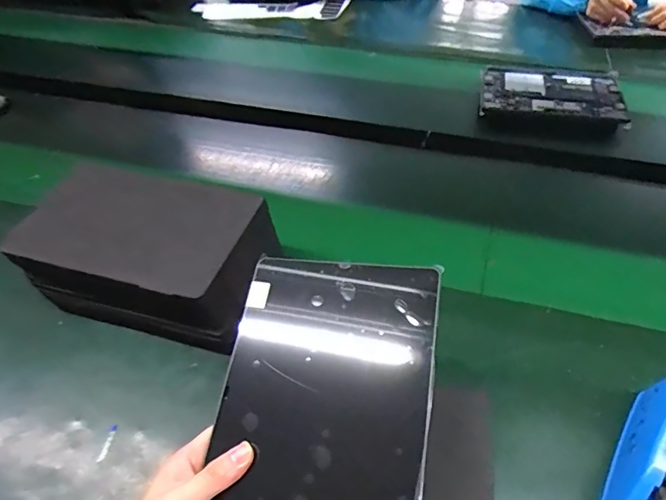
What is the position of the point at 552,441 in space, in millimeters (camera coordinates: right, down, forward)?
(218, 191, 433)

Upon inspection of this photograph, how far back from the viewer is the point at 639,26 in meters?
0.986

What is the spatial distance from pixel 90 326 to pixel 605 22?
46.42 inches

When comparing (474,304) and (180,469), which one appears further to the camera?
(474,304)

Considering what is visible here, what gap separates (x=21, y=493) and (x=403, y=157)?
26.46 inches

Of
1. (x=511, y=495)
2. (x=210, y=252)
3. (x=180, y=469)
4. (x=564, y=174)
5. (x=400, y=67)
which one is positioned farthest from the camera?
(x=400, y=67)

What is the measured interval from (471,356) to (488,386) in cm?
3.5

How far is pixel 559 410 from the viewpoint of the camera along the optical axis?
0.453 m

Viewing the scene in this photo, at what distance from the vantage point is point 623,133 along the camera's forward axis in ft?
2.474

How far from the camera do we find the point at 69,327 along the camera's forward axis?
0.591 meters

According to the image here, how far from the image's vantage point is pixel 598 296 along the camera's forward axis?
0.537 meters

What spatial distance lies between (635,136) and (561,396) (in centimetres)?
54.6

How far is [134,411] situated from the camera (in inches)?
20.20

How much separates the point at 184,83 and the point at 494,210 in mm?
859

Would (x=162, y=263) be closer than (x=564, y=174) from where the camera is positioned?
Yes

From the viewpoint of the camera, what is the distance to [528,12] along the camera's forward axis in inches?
47.16

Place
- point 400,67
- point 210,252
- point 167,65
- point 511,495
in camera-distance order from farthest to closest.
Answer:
point 167,65 → point 400,67 → point 210,252 → point 511,495

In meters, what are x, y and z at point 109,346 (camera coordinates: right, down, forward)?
(-0.258, 0.115, 0.567)

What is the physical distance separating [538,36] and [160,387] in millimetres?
1192

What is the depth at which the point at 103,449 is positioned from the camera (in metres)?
0.491

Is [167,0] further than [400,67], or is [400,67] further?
[167,0]

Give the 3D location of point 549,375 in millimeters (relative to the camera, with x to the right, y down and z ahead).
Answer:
(236, 136, 476)

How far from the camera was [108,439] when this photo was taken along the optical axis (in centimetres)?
49.8
